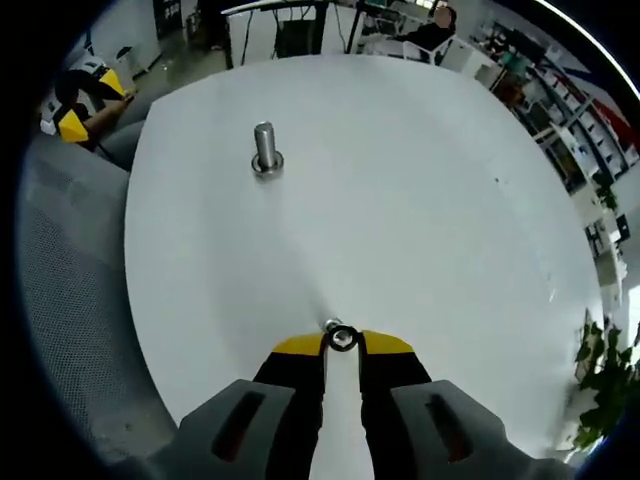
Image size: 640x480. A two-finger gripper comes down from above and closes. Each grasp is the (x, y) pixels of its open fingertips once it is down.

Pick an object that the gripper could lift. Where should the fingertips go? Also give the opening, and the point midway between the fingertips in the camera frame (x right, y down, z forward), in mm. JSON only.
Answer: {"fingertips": [[236, 151], [297, 149]], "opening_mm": 65, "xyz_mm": [-70, -92, 196]}

